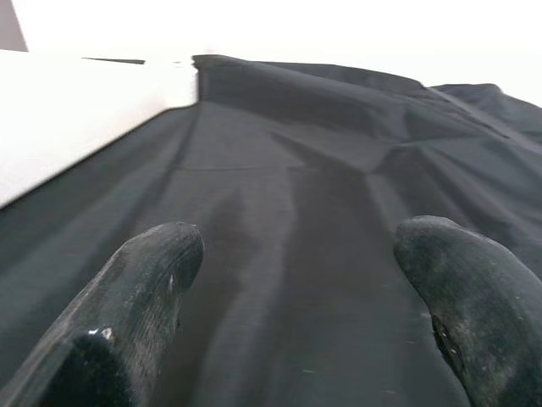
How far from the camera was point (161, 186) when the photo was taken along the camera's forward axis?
251mm

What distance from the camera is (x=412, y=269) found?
0.09 meters

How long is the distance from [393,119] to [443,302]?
30.0cm

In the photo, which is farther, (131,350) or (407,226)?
(407,226)

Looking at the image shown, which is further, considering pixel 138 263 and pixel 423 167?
pixel 423 167

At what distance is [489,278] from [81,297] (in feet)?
0.26

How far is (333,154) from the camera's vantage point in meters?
0.32

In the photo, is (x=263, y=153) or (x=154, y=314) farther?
(x=263, y=153)

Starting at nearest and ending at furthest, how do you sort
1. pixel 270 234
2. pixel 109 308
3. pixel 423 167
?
pixel 109 308 → pixel 270 234 → pixel 423 167

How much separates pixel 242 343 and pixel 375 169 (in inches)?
8.20

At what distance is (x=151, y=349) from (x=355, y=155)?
0.28m

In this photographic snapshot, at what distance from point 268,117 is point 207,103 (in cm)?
7.6

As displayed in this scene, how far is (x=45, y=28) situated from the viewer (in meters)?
0.42

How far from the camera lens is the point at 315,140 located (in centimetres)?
34.0

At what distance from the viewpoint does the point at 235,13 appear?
41.1cm

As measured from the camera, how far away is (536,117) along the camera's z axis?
41.9cm

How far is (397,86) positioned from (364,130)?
13.2 cm

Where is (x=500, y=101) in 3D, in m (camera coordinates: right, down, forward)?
(0.292, -0.123, 0.433)

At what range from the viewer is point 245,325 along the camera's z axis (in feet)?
0.48

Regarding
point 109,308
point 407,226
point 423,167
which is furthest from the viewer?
point 423,167

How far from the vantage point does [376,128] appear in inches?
13.76

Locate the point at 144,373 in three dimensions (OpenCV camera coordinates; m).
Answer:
(-0.024, 0.033, 0.065)

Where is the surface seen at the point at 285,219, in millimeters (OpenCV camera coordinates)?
(11, 13, 227)
